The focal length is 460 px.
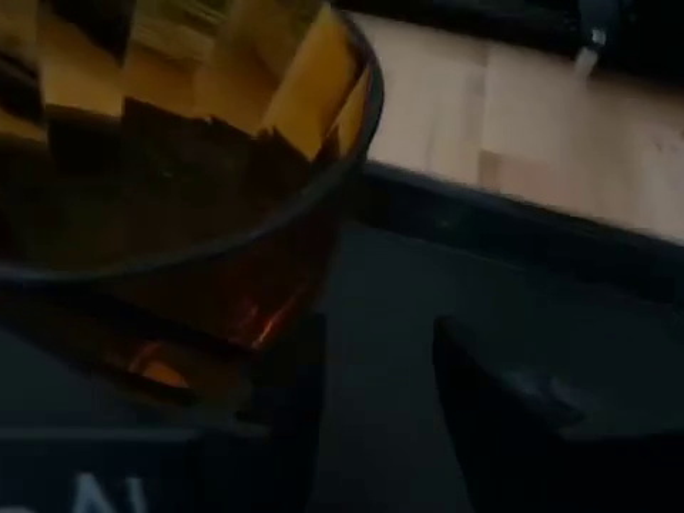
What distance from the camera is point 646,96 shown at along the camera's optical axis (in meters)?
0.275

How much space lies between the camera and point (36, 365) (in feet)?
0.468

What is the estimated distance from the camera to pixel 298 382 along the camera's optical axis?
7.1 centimetres

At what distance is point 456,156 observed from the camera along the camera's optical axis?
22.5 cm

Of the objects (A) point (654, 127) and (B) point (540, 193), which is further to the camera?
(A) point (654, 127)

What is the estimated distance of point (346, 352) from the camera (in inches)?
6.08

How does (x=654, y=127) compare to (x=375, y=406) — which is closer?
(x=375, y=406)

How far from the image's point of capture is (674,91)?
28.1 centimetres

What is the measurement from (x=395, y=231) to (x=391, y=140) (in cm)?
6.0

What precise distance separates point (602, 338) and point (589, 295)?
18mm

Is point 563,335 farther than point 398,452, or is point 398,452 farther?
point 563,335

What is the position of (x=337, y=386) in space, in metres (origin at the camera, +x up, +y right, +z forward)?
(-0.042, -0.002, 0.148)

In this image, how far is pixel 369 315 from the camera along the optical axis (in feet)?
0.536

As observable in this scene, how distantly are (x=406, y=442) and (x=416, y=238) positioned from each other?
0.079 meters

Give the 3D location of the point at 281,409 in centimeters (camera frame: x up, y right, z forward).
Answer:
(-2.1, -0.8, 6.2)

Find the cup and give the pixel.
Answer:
[130, 158]

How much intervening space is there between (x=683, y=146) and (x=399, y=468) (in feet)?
0.787

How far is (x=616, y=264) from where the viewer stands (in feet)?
0.580
